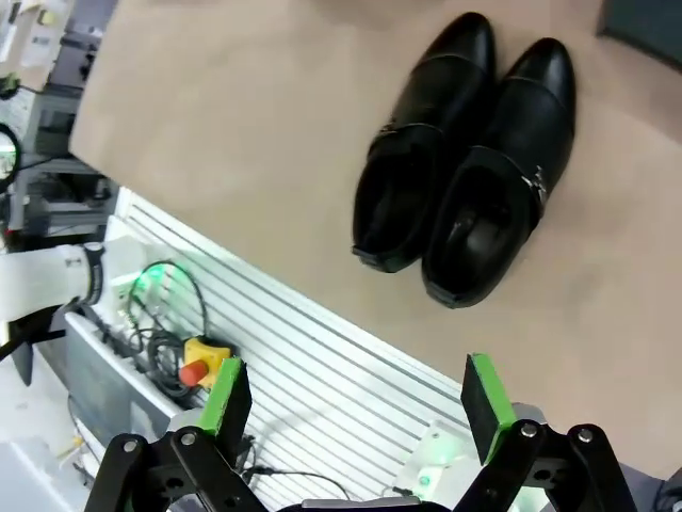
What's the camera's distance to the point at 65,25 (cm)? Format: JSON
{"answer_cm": 107.6}

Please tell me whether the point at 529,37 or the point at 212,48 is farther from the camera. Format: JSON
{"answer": "point at 212,48"}

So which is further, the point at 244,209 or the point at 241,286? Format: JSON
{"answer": "point at 241,286"}

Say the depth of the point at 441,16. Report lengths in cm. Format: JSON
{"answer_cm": 35.5}

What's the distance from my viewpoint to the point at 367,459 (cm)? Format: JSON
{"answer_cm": 58.6}

